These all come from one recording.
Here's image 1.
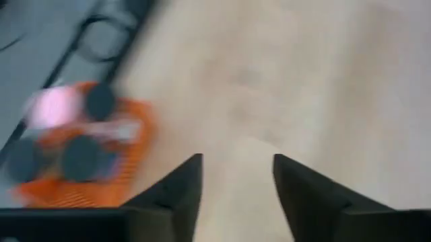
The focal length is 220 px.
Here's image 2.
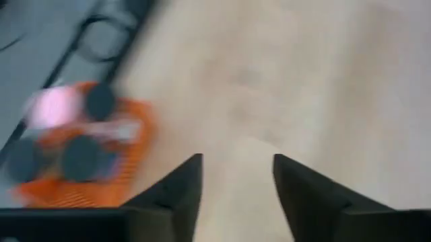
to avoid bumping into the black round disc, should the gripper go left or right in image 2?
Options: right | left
right
